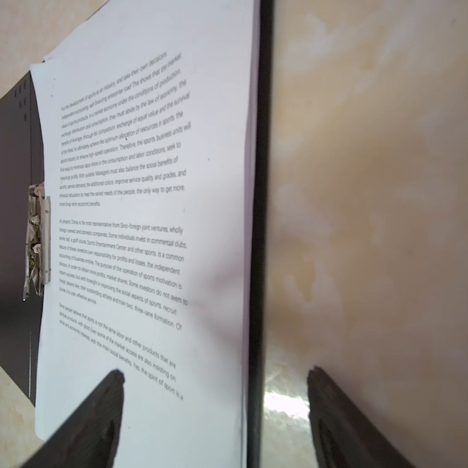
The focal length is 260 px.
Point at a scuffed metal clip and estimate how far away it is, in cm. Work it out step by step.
Position in the image: (38, 203)
Opposite edges: (36, 294), (41, 183)
Size in pixels = sqrt((41 - 36)**2 + (294 - 183)**2) = 111 px
Physical size ~ 9.7 cm
Distance = focal length * physical size / size in pixels = 260 * 9.7 / 111 = 22.7 cm
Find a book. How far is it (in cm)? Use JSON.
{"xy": [145, 85], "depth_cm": 14.9}
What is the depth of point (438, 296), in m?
0.075
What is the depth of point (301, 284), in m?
0.099
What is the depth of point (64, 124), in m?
0.210
